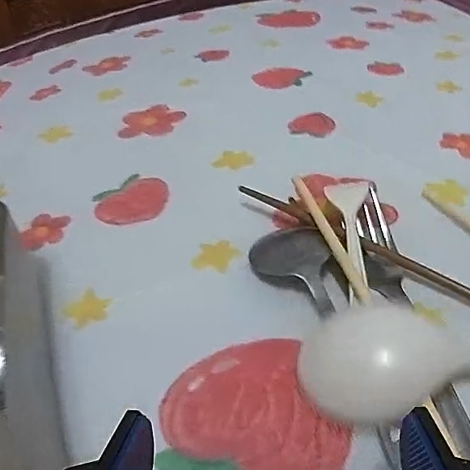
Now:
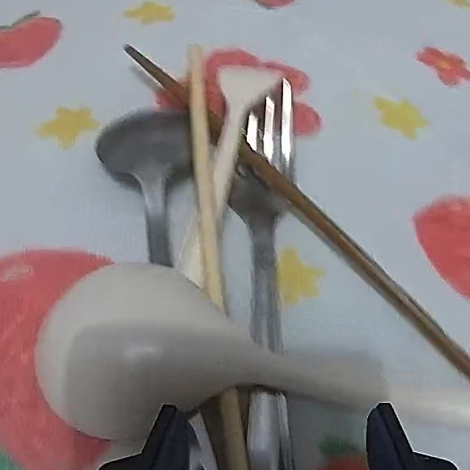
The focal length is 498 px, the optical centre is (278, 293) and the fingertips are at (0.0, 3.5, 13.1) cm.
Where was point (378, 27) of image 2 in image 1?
[402, 129]
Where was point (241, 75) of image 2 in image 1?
[338, 191]
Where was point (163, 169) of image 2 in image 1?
[316, 267]
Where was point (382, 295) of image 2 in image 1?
out of view
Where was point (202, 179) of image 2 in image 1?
[347, 266]
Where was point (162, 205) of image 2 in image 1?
[323, 293]
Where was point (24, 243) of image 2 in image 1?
[221, 344]
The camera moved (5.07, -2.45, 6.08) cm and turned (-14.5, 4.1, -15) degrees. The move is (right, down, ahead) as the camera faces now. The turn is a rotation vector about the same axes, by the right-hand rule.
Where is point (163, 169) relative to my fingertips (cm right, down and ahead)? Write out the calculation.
Match in image 1: (316, 267)
Lens distortion: small
Without the rotation = (316, 267) rotated by (14.5, -4.1, 15) degrees = (304, 145)
Parallax in x = 304 - 163 = 141 px
Pixels from centre = 304 - 278 = 26 px
Depth = (focal length · move right - pixels from centre · move ahead) / parallax = (498 · 5.07 - 26 · 6.08) / 141 = (2524.86 - 158.08) / 141 = 2366.78 / 141 = 16.8 cm
Right of the camera ≈ -4.0 cm
Down from the camera ≈ -4.3 cm
Offset = (right, down, depth) - fingertips = (-4.0, -4.3, 16.8) - (0.0, 3.5, 13.1) = (-4.0, -7.8, 3.7) cm
Between the fingers? no
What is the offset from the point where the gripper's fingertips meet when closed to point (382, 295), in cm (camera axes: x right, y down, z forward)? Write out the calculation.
Match in image 1: out of view, so can't triangulate
Depth ≈ 17.2 cm
Right of the camera = (x - centre x) · depth / focal length = (382 - 278) · 17.2 / 498 = 3.6 cm
Down from the camera = (y - centre y) · depth / focal length = (295 - 293) · 17.2 / 498 = 0.1 cm
Offset = (right, down, depth) - fingertips = (3.6, 0.1, 17.2) - (0.0, 3.5, 13.1) = (3.6, -3.4, 4.1) cm
Between the fingers? no
